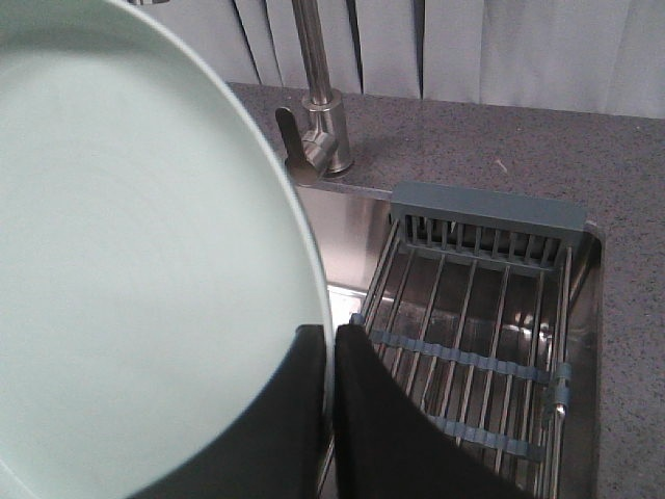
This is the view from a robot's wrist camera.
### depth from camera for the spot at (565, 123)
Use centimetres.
59.9 centimeters

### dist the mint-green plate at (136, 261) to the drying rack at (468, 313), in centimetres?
43.4 centimeters

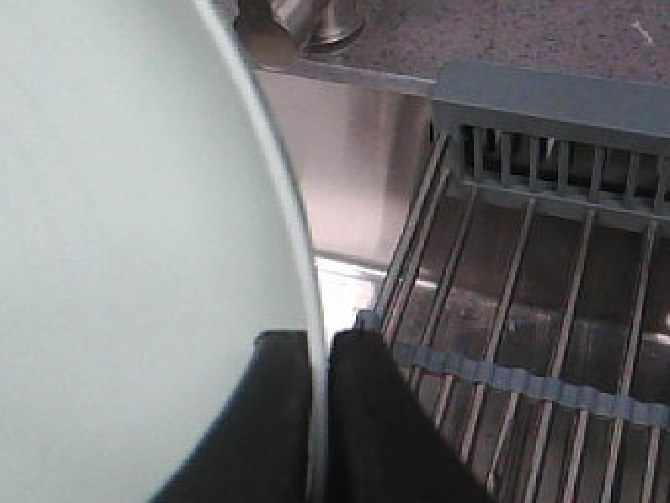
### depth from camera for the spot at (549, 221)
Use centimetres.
58.7 centimeters

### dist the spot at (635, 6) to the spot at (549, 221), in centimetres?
13.8 centimeters

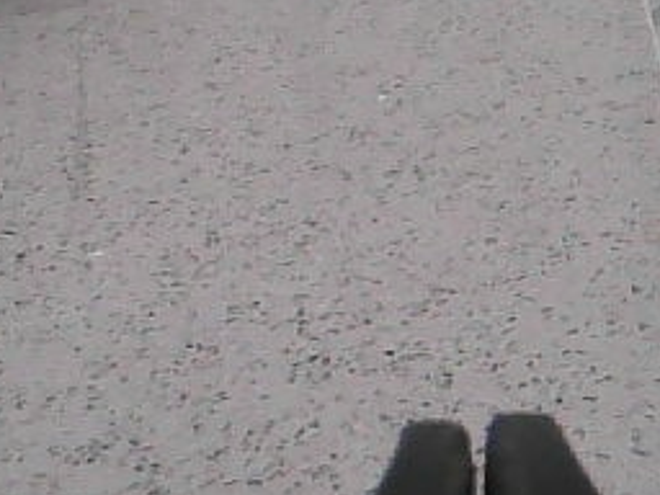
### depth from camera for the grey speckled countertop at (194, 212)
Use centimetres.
34.4 centimeters

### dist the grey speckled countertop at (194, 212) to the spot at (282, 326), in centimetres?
6.5 centimeters

